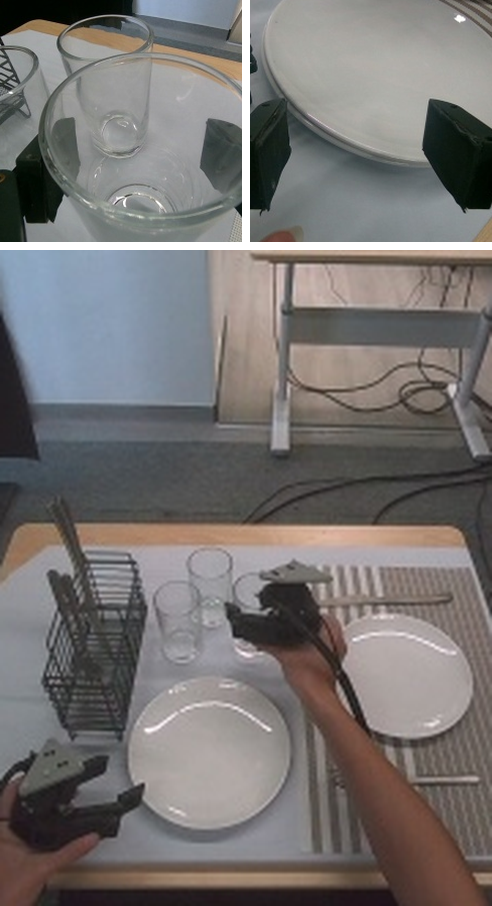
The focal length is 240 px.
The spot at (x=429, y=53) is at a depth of 23.1 cm.
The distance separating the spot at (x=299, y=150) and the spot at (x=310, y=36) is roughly 10.5 cm.
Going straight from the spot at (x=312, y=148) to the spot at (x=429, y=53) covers 14.9 cm.
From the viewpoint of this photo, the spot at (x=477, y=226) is 14.8 cm away.
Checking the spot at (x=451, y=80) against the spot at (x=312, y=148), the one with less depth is the spot at (x=312, y=148).
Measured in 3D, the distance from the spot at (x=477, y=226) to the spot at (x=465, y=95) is 10.3 cm.
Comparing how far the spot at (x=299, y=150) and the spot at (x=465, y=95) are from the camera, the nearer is the spot at (x=299, y=150).
